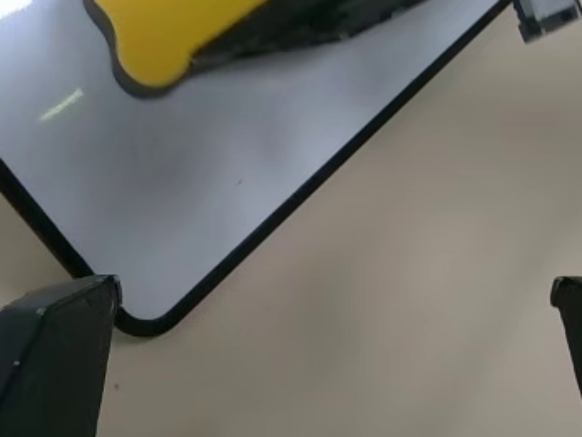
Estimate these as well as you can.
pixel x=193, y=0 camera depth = 170 mm
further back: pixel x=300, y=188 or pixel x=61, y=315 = Pixel x=300, y=188
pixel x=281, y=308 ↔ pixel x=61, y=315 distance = 124 mm
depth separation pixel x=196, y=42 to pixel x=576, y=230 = 61 mm
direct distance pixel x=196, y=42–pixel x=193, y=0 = 11 mm
